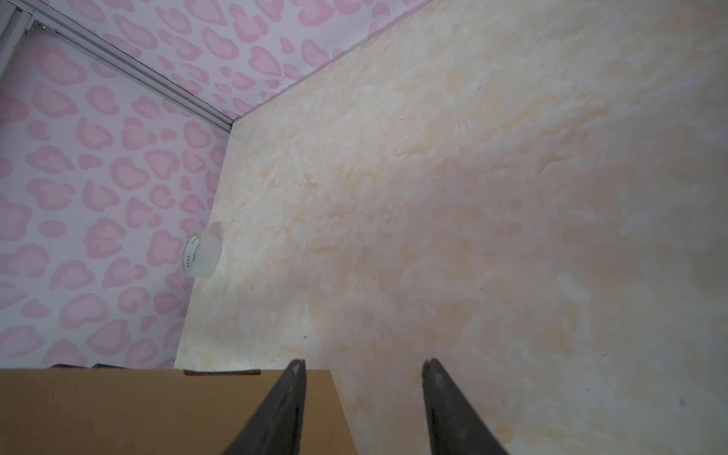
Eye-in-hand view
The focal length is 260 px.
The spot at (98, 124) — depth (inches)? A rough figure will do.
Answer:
23 inches.
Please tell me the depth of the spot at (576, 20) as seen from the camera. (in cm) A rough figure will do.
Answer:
25 centimeters.
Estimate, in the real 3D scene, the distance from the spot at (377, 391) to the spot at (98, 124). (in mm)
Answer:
783 millimeters.
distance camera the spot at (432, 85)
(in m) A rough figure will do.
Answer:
0.34 meters.
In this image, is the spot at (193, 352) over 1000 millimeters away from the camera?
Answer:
No.
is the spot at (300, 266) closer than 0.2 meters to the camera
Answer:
No.
